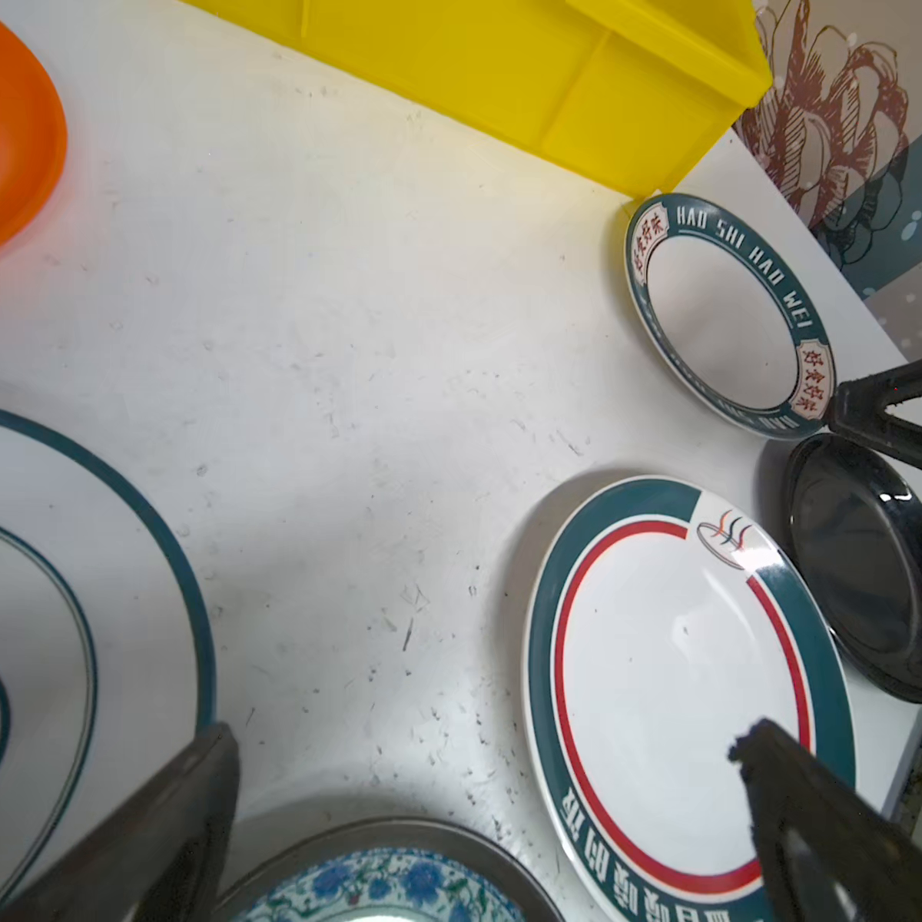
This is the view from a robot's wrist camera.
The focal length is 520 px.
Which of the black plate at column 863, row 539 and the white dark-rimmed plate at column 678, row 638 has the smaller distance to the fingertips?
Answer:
white dark-rimmed plate
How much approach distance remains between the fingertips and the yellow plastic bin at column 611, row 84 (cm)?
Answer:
31.0
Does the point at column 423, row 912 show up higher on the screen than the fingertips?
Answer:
no
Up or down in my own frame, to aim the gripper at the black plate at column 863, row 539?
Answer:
down
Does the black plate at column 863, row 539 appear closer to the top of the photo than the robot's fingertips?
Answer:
yes
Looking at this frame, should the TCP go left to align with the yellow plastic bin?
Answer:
no
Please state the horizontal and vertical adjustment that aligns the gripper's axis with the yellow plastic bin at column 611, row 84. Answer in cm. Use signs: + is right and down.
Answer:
[7.5, -13.2]
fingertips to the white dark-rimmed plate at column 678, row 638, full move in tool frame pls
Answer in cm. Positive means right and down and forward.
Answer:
[9.2, 10.0, 12.2]
